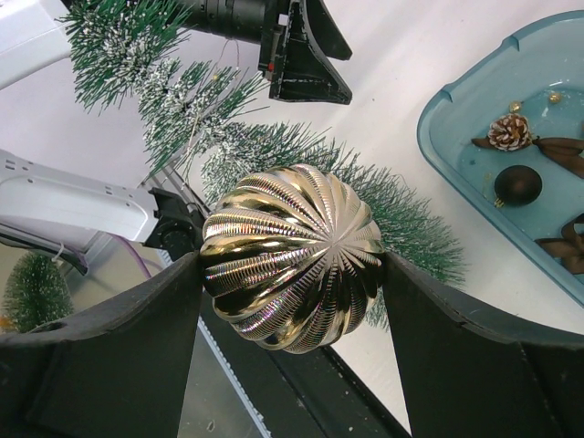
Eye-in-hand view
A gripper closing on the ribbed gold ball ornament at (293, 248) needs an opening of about 7.1 centimetres.
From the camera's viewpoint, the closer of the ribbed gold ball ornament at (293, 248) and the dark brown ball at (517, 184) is the ribbed gold ball ornament.
